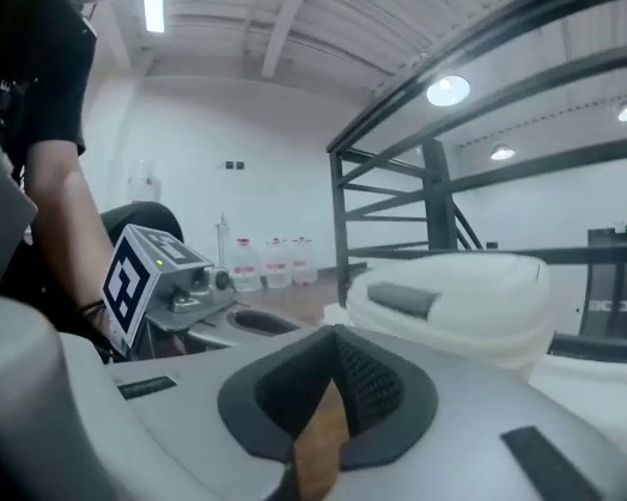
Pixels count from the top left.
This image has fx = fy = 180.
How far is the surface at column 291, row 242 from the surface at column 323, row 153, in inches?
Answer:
Roughly 56.2 inches.
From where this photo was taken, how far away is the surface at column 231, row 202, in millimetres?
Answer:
2098 millimetres from the camera.
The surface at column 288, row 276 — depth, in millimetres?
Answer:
The camera is 2207 millimetres from the surface at column 288, row 276.
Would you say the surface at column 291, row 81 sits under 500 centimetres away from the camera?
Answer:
yes
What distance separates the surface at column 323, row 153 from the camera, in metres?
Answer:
Around 2.494 metres.
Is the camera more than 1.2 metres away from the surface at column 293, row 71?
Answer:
yes
